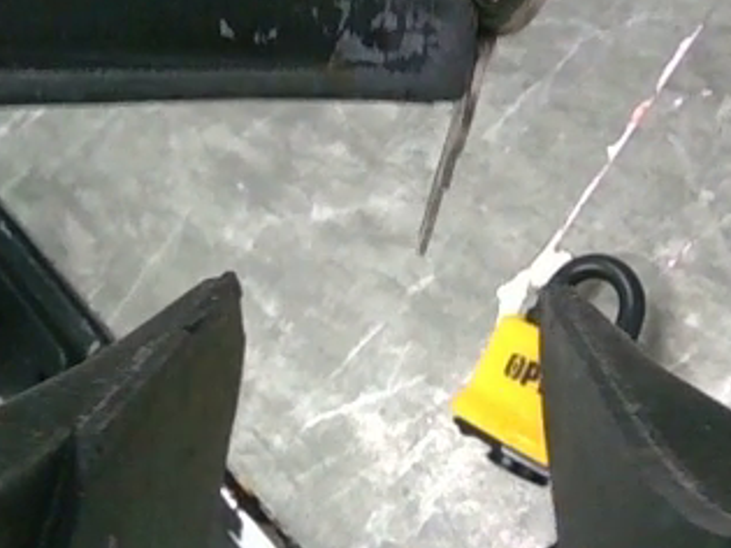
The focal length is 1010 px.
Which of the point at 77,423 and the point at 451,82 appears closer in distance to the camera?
the point at 77,423

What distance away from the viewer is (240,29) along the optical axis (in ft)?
0.39

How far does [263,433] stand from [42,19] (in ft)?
0.90

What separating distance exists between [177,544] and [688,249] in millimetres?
219

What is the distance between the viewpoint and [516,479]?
31.4cm

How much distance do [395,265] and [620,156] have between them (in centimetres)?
8.7

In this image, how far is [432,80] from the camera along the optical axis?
126mm

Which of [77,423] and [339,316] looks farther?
[339,316]

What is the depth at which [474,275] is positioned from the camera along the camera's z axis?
33.5 centimetres

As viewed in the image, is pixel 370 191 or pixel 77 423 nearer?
pixel 77 423

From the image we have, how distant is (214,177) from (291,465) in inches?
4.67

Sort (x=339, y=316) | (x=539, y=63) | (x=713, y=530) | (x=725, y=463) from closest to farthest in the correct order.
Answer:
1. (x=713, y=530)
2. (x=725, y=463)
3. (x=539, y=63)
4. (x=339, y=316)

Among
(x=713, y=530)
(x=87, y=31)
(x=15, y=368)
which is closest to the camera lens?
(x=713, y=530)

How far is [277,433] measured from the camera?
369 mm

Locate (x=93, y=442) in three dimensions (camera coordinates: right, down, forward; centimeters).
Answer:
(-2.3, 1.4, 8.9)

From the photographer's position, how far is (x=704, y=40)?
302mm

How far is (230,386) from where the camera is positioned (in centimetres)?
14.3

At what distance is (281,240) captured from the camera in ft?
1.25

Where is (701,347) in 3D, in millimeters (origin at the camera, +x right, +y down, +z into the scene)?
(98, 21, 290)

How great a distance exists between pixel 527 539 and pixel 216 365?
20.4 centimetres

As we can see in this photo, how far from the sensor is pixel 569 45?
0.33m

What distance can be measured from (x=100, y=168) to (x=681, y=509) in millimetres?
404

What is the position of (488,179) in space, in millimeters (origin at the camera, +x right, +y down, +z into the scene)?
(42, -32, 337)
